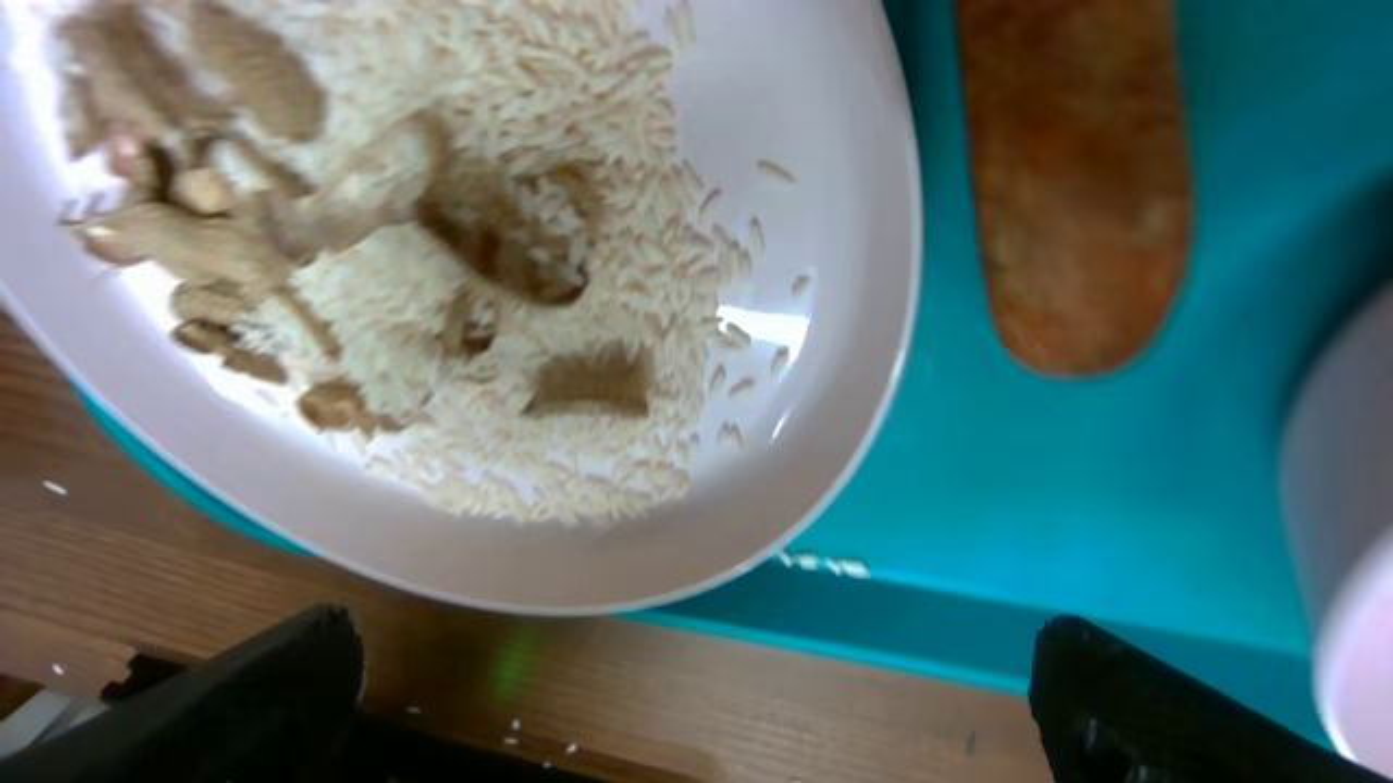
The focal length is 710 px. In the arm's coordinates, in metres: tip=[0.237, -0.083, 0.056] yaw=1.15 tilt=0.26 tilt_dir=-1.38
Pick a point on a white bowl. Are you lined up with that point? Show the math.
White bowl: pixel (791, 83)
Spot straight below the gripper: (759, 389)
Error right in the image ≈ 0.002 m
Error up in the image ≈ 0.060 m
Image right, in the arm's axes = (cos(yaw), sin(yaw)) = (cos(1.15), sin(1.15)) = (0.408, 0.913)
Image up, in the arm's axes = (-sin(yaw), cos(yaw)) = (-0.913, 0.408)
Move = error right · image right + error up · image up = 0.002 · (0.408, 0.913) + 0.060 · (-0.913, 0.408) = (-0.054, 0.026) m
Target = tip + move = (0.237, -0.083) + (-0.054, 0.026) = (0.183, -0.057) m
Length of the move = √((-0.054)² + 0.026²) = 0.060 m
Lined up (within 0.02 m)? 0.060 ≥ 0.02, so no
